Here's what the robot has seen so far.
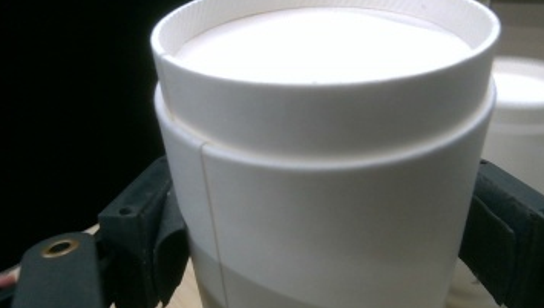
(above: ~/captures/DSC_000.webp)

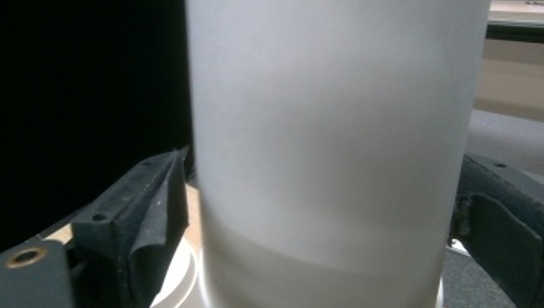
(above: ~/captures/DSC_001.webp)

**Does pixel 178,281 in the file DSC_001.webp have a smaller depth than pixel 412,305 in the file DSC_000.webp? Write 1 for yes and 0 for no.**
0

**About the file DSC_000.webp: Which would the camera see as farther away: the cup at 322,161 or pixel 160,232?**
pixel 160,232

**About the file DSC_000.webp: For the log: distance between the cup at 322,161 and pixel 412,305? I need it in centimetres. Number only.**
4.2

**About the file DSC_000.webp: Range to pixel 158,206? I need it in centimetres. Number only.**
7.3

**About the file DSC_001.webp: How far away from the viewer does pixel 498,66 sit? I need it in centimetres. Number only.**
129.7

